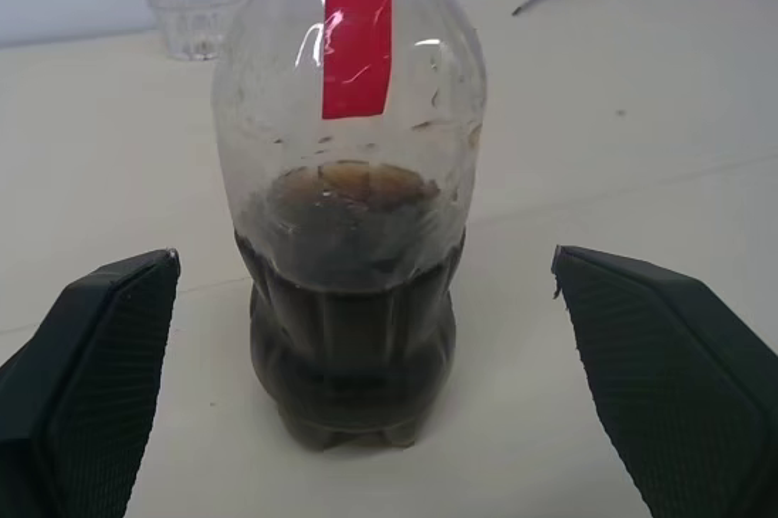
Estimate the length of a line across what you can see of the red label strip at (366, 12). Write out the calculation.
Actual size ~ 1.1 cm
Opposite edges: (326, 12), (391, 13)
Size in pixels = sqrt((391 - 326)**2 + (13 - 12)**2) = 65 px
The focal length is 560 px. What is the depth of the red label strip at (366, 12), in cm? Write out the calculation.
Distance from the camera = focal length * actual size / size in pixels = 560 * 1.1 / 65 = 9.5 cm
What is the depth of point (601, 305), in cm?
8.7
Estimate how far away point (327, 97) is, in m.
0.105
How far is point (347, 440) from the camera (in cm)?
16.4
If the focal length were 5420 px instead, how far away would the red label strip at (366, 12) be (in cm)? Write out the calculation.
Distance from the camera = focal length * actual size / size in pixels = 5420 * 1.1 / 65 = 91.7 cm
